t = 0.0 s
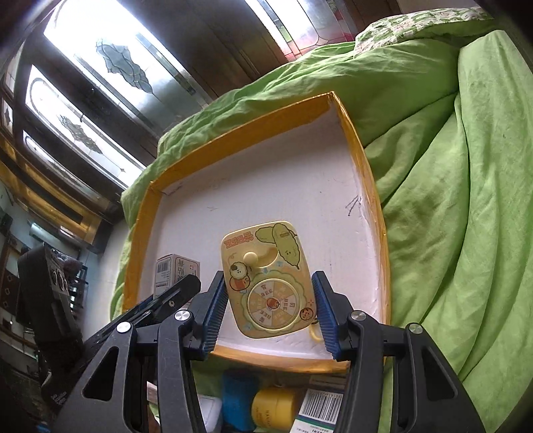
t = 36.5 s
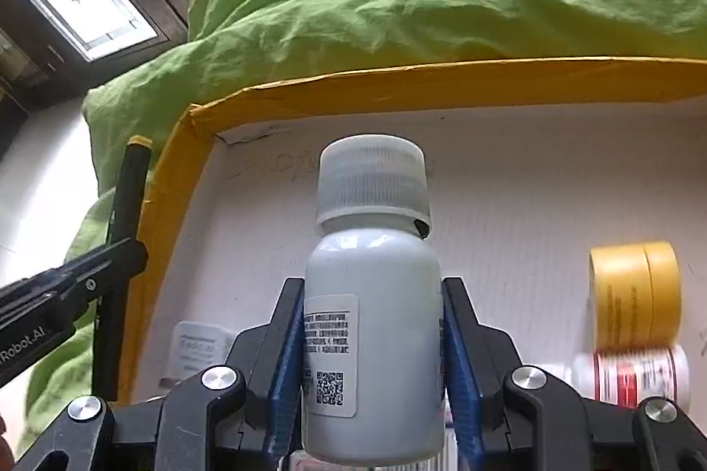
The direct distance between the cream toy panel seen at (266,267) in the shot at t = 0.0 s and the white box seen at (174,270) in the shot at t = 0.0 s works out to 111 millimeters.
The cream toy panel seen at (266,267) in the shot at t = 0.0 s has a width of 45 millimeters.
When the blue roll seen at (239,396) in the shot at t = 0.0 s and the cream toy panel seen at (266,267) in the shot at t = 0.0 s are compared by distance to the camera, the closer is the cream toy panel.
